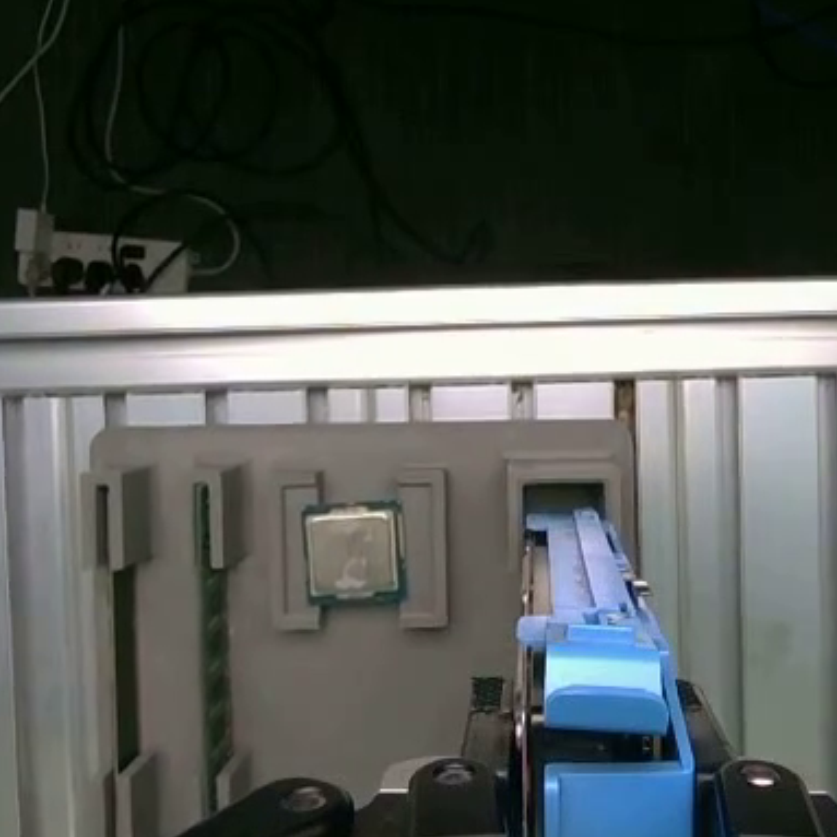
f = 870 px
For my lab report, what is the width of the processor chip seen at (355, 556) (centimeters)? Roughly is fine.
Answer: 4
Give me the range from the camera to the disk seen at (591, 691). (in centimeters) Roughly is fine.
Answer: 13
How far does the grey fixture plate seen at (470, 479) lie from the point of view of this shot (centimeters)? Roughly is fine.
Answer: 33
